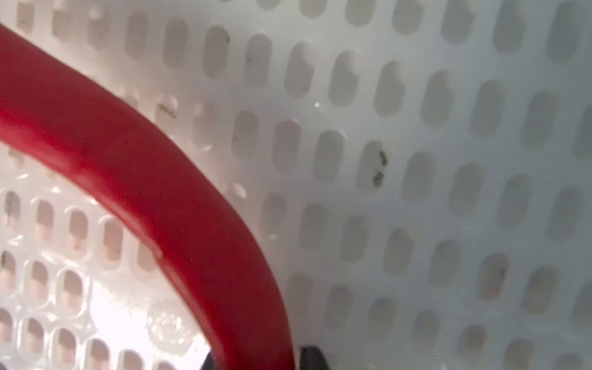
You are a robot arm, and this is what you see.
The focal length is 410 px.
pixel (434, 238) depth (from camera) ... 9.6cm.
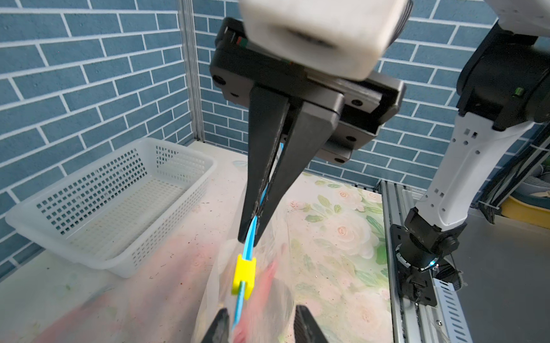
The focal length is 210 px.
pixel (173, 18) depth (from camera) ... 66.4cm.
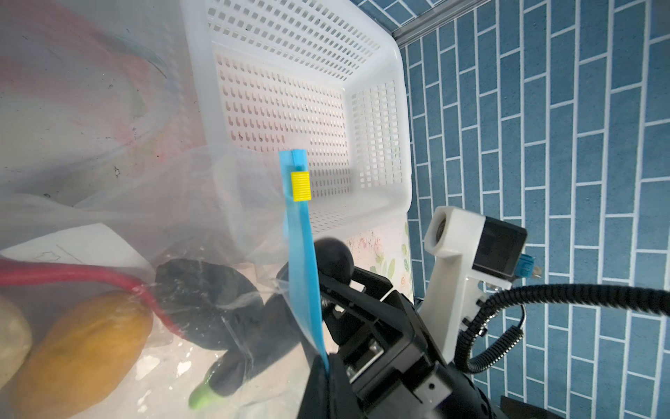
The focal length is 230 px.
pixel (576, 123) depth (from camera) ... 47.1cm.
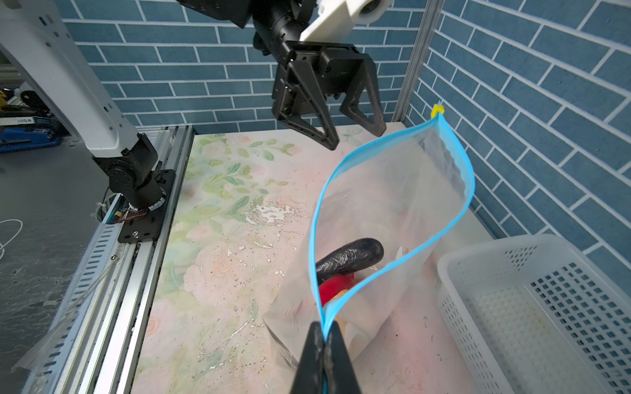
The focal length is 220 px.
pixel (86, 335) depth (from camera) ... 34.5cm.
